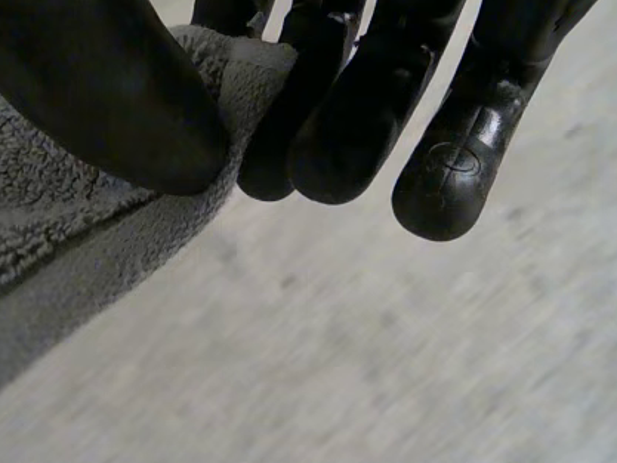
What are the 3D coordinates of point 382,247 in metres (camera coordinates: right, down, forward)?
(0.073, 0.017, 0.599)

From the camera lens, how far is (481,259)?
62.8cm

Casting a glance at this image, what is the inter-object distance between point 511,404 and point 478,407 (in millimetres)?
37

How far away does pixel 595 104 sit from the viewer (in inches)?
27.49

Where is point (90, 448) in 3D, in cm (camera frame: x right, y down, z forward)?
(-19.0, 19.1, 49.0)

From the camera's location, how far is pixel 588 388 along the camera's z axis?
0.638 m

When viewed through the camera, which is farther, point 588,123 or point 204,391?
point 588,123

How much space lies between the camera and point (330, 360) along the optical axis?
565mm

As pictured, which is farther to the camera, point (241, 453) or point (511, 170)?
point (511, 170)

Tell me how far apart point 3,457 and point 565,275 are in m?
0.584

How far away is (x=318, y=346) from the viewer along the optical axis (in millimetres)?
564

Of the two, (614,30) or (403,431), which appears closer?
(403,431)

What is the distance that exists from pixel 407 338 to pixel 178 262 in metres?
0.239

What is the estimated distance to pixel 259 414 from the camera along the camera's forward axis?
537mm

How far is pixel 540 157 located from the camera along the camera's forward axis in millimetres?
668

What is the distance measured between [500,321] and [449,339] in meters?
0.062

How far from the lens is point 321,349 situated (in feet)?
1.851

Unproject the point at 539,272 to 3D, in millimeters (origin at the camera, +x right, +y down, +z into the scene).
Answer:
(245, 45, 644)

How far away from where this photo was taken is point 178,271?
1.761 ft

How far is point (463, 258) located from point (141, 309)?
33.2 cm

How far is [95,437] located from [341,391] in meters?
0.230
